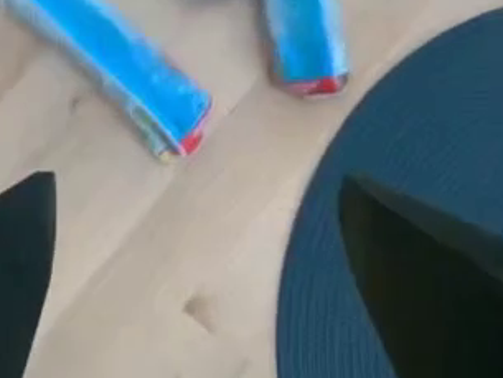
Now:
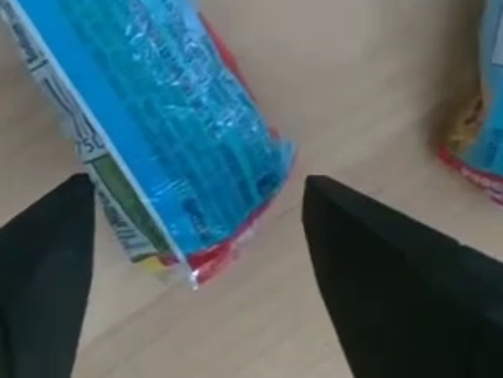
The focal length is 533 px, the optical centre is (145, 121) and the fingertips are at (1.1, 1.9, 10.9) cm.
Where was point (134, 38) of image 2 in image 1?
[136, 61]
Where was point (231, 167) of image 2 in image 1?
[187, 102]
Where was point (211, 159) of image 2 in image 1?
[178, 100]
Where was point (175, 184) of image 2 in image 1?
[167, 111]
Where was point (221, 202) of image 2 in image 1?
[187, 116]
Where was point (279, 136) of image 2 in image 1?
[202, 89]
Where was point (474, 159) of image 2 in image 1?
[284, 75]
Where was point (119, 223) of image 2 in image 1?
[147, 138]
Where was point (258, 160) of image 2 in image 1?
[196, 98]
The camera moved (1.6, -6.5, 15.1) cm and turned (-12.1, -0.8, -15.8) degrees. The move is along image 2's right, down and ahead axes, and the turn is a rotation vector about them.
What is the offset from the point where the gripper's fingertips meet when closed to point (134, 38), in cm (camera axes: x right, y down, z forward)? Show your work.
In image 1: (136, 61)
Lens distortion: small
With the camera's turn undone = (136, 61) rotated by (12.1, 0.8, 15.8) degrees = (177, -55)
Parallax in y = -55 − 38 = -93 px
Pixels from centre = -55 − 121 = -176 px
Depth = (focal length × move down − pixels from centre × move ahead) / parallax = (533 × (-6.5) − (-176) × 15.1) / (-93) = (-3464.5 − (-2657.6)) / (-93) = -806.9 / (-93) = 8.7 cm
Right of the camera = (x − centre x) × depth / focal length = (134 − 145) × 8.7 / 533 = -0.2 cm
Down from the camera = (y − centre y) × depth / focal length = (38 − 121) × 8.7 / 533 = -1.4 cm
From the fingertips = (right, down, depth) − fingertips = (-0.2, -1.4, 8.7) − (1.1, 1.9, 10.9) = (-1.3, -3.3, -2.2) cm
Between the fingers? no
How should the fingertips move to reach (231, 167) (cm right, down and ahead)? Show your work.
In image 1: (187, 102)
Lens distortion: small
With the camera's turn undone = (187, 102) rotated by (12.1, 0.8, 15.8) degrees = (215, 2)
Parallax in y = 2 − 167 = -165 px
Pixels from centre = 2 − 121 = -119 px
Depth = (focal length × move down − pixels from centre × move ahead) / parallax = (533 × (-6.5) − (-119) × 15.1) / (-165) = (-3464.5 − (-1796.9)) / (-165) = -1667.6 / (-165) = 10.1 cm
Right of the camera = (x − centre x) × depth / focal length = (231 − 145) × 10.1 / 533 = 1.6 cm
Down from the camera = (y − centre y) × depth / focal length = (167 − 121) × 10.1 / 533 = 0.9 cm
From the fingertips = (right, down, depth) − fingertips = (1.6, 0.9, 10.1) − (1.1, 1.9, 10.9) = (0.5, -1.0, -0.8) cm
Between the fingers? maybe
